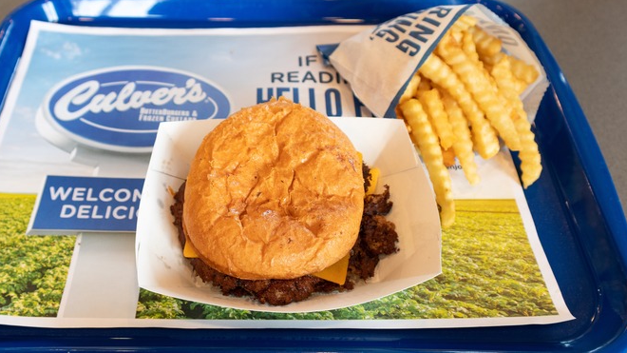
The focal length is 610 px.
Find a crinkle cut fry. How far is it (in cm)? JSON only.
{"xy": [519, 123], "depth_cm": 38.3}
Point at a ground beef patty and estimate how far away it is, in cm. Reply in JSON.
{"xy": [308, 285], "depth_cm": 31.3}
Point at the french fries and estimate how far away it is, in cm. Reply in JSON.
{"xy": [468, 108], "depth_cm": 37.4}
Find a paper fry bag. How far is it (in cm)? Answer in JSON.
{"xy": [410, 49], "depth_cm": 40.0}
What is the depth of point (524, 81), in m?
0.40
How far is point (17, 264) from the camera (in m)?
0.36
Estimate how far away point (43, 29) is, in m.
0.48
